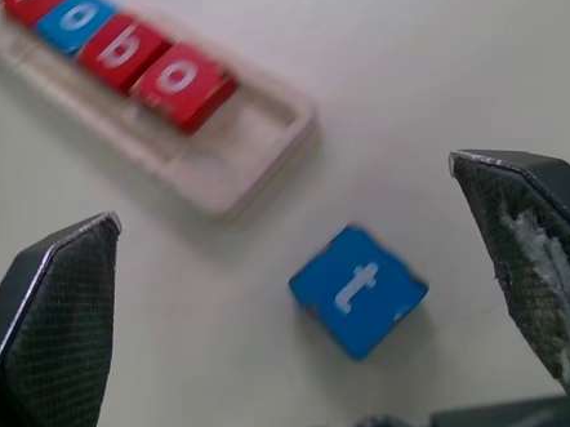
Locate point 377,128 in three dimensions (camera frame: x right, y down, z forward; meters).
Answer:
(0.035, -0.032, 0.195)

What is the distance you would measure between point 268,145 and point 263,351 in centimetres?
7.4

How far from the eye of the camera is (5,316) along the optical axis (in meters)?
0.065

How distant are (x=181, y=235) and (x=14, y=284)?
111 millimetres

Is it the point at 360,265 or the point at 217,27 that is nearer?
the point at 360,265

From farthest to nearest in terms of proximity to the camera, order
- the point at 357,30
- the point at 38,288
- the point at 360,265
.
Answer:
the point at 357,30
the point at 360,265
the point at 38,288

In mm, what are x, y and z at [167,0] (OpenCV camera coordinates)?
(-55, -100, 228)

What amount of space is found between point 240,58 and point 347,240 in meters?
0.095

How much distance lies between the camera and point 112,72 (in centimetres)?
19.8

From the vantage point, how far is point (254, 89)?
0.200 meters

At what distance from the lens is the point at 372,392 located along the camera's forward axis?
0.155 m

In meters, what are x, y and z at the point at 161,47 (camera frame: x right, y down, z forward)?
(-0.051, -0.069, 0.202)

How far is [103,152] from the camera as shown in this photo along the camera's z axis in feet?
0.652

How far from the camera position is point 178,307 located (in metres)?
0.171

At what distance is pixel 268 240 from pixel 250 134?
0.042m

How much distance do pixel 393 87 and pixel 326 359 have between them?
0.107m

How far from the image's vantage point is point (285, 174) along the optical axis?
18.9 cm

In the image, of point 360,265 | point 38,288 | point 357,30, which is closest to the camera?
point 38,288

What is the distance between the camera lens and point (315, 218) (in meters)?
0.181

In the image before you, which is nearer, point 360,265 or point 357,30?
point 360,265

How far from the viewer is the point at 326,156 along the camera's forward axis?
0.626 feet

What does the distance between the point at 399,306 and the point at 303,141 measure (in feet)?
0.244

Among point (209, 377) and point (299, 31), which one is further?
point (299, 31)
